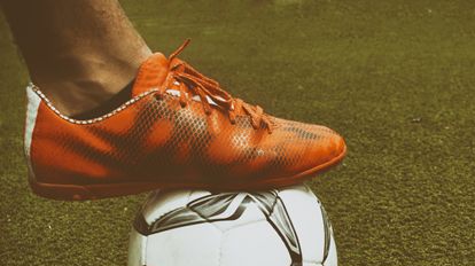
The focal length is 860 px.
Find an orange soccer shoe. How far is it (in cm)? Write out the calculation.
Pixel: (170, 140)
Edge pixels: (25, 142), (342, 140)
Size in the image = sqrt((342 - 25)**2 + (142 - 140)**2) = 317 px
Physical size ~ 31.7 cm
Depth = focal length * physical size / size in the image = 860 * 31.7 / 317 = 86.0 cm
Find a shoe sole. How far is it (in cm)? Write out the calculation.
Pixel: (152, 186)
Edge pixels: (34, 193), (344, 156)
Size in the image = sqrt((344 - 34)**2 + (193 - 156)**2) = 312 px
Physical size ~ 31.9 cm
Depth = focal length * physical size / size in the image = 860 * 31.9 / 312 = 87.9 cm
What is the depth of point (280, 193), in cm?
88.1
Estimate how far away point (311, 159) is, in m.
0.884
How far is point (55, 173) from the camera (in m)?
0.869
